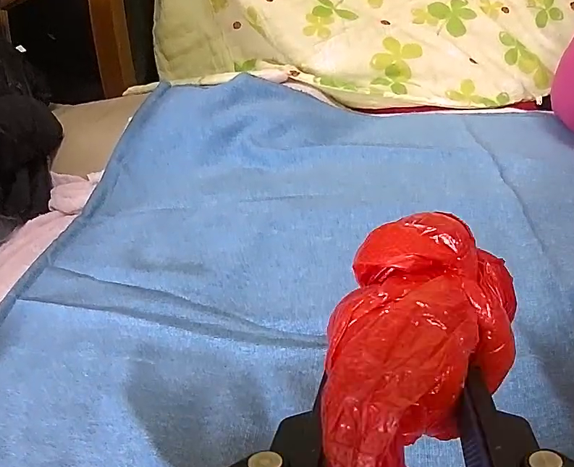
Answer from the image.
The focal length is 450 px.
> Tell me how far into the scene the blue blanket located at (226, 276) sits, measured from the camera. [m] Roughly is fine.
about 0.38 m
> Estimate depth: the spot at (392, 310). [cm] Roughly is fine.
about 10 cm
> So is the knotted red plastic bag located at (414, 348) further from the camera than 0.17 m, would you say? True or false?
false
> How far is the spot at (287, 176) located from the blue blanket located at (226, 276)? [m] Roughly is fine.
about 0.19 m
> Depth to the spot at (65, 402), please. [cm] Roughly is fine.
about 28 cm
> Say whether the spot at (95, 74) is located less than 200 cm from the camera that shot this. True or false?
true
